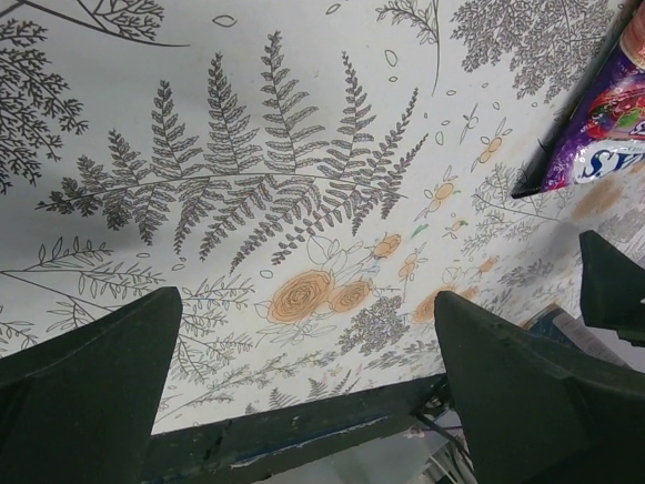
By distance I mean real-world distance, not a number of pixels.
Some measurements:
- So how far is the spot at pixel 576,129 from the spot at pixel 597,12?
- 63mm
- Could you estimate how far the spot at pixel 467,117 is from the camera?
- 212mm
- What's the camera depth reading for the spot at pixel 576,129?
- 253mm
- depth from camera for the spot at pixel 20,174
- 120mm
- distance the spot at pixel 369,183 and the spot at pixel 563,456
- 146mm
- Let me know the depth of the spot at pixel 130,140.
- 131mm
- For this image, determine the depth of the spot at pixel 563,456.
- 75mm
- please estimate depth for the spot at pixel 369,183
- 205mm
